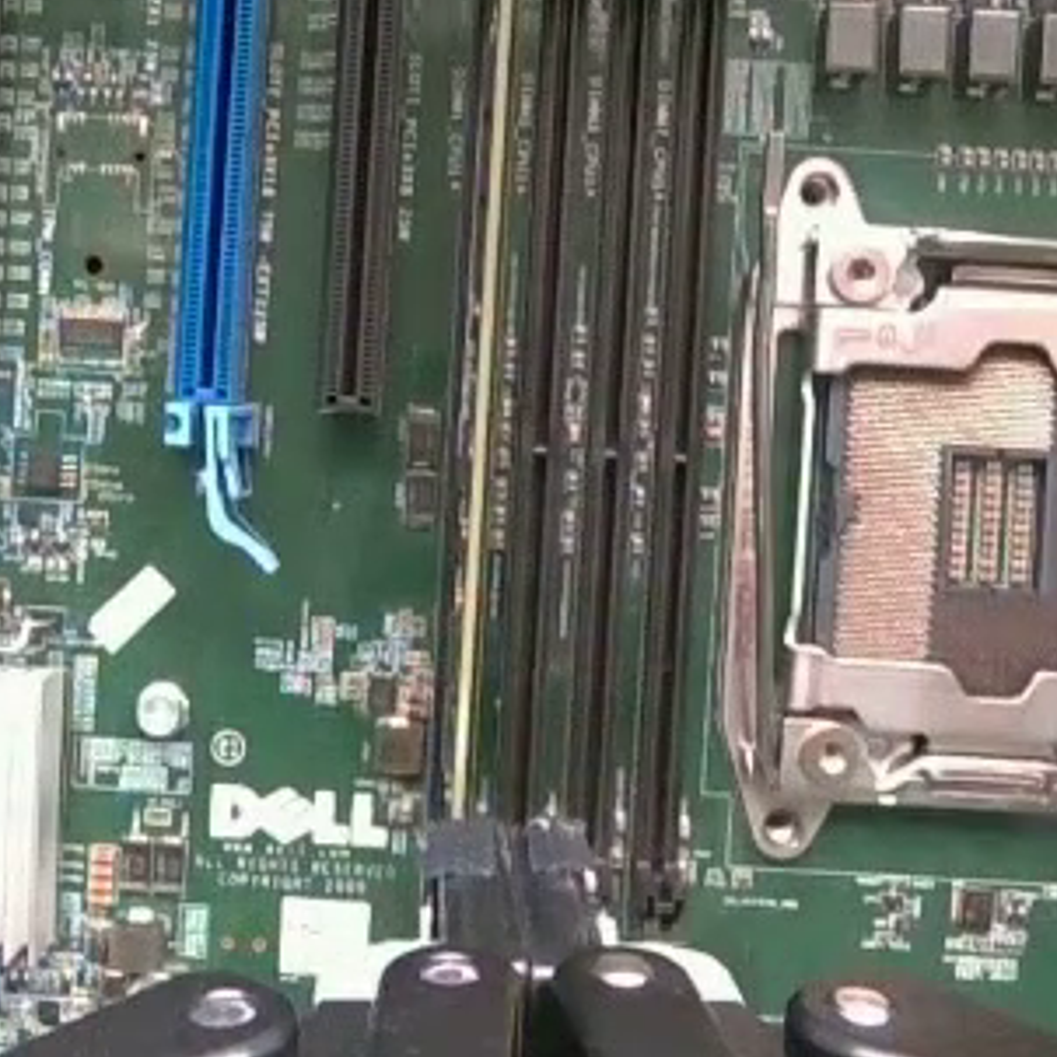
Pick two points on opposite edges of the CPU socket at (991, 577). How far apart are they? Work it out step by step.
Actual size ≈ 8.3 cm
Edges: (977, 805), (1013, 239)
Size in pixels = √((1013 − 977)² + (805 − 239)²) = 567 px
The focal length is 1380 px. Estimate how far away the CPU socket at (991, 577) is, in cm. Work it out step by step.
Distance from the camera = focal length × actual size / size in pixels = 1380 × 8.3 / 567 = 20.2 cm
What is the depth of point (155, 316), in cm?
20.6
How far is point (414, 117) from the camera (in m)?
0.205
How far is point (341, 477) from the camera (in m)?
0.205
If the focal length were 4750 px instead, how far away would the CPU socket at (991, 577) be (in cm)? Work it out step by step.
Distance from the camera = focal length × actual size / size in pixels = 4750 × 8.3 / 567 = 69.5 cm
